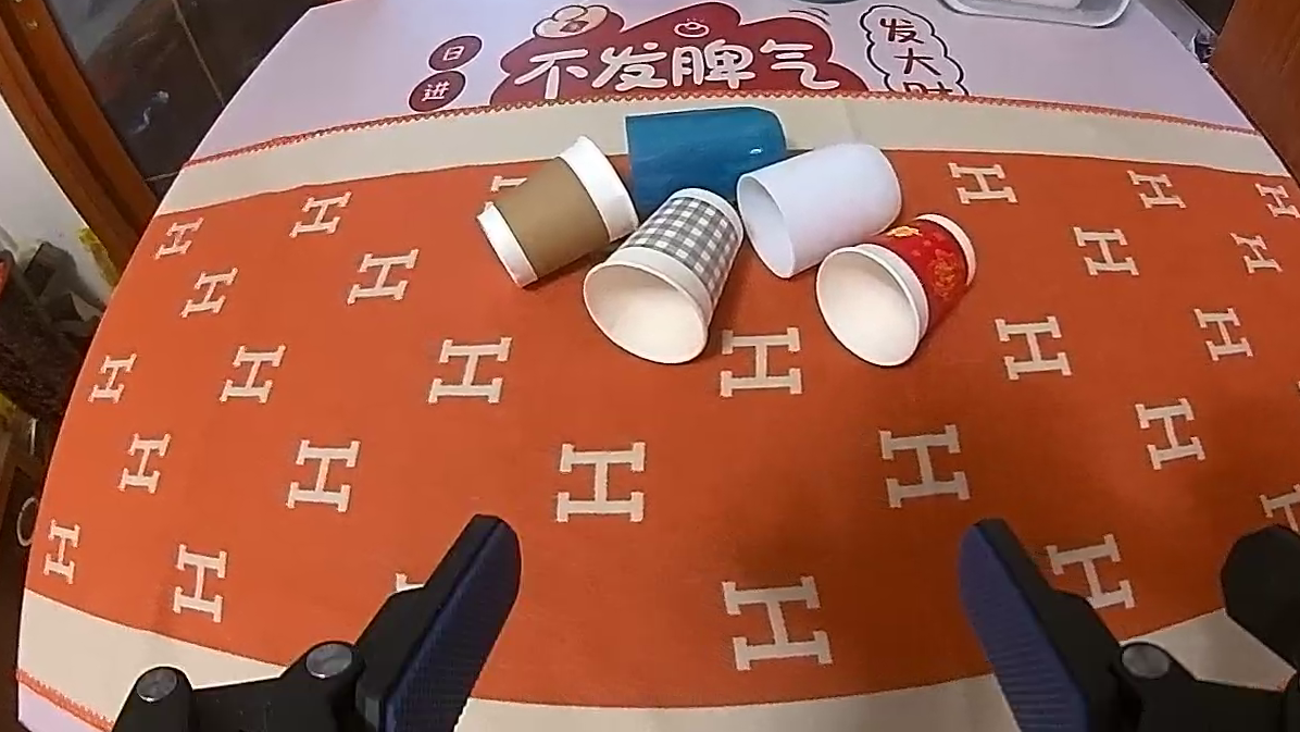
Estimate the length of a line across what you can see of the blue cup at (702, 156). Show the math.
Real size ≈ 10.3 cm
Edges: (629, 166), (785, 146)
Size in the image = √((785 - 629)² + (166 - 146)²) = 157 px
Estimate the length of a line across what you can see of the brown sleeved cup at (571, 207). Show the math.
Real size ≈ 9.0 cm
Edges: (496, 257), (621, 176)
Size in the image = √((621 - 496)² + (257 - 176)²) = 149 px
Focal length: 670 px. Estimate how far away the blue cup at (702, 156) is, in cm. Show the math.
Distance = focal length · real size / size in the image = 670 · 10.3 / 157 = 44.0 cm
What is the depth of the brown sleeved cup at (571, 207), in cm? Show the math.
Distance = focal length · real size / size in the image = 670 · 9.0 / 149 = 40.5 cm
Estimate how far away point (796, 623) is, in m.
0.310
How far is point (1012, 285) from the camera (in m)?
0.432
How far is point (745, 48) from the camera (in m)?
0.589
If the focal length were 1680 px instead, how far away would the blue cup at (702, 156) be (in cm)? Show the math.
Distance = focal length · real size / size in the image = 1680 · 10.3 / 157 = 110.2 cm
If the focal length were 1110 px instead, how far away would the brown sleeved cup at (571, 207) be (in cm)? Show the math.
Distance = focal length · real size / size in the image = 1110 · 9.0 / 149 = 67.0 cm
